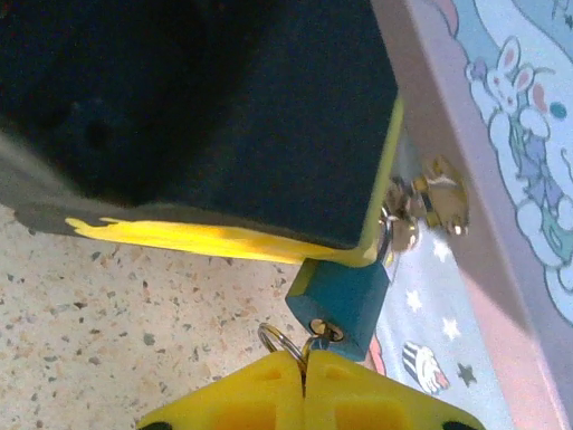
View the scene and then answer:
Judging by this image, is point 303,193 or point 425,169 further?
point 425,169

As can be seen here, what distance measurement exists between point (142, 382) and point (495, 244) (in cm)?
10.8

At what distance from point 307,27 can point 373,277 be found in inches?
2.43

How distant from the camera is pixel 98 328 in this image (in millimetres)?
133

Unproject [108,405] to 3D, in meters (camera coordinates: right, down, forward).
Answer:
(-0.052, 0.056, 0.129)

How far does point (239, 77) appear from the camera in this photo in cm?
5.3

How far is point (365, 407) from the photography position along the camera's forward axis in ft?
0.236

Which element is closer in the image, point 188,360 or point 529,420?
point 529,420

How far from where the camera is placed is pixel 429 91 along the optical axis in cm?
10.7

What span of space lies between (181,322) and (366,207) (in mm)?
92

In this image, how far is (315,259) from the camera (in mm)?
101

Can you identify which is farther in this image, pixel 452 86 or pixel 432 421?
pixel 452 86

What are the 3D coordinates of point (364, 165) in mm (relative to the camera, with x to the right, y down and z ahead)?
(13, -8, 73)

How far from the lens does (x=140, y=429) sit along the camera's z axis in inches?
2.50

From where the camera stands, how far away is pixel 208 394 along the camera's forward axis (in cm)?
7.3

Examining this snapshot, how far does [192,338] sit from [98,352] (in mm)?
28

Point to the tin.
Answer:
[543,163]

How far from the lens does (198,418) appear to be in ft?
0.217
